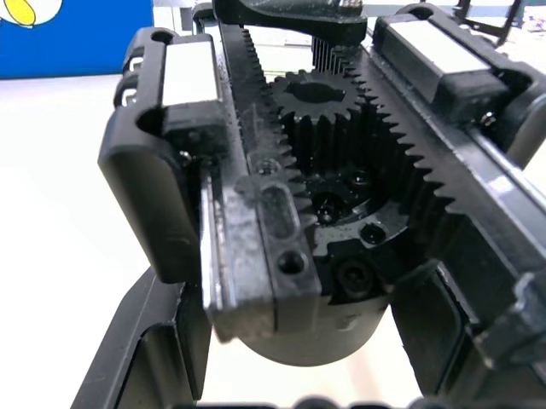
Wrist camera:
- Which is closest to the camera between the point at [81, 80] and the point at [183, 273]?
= point at [183, 273]
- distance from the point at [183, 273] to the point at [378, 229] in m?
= 0.037
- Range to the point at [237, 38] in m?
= 0.077
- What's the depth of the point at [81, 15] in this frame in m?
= 0.320
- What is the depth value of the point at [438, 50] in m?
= 0.063
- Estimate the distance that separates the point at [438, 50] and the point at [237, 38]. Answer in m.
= 0.043
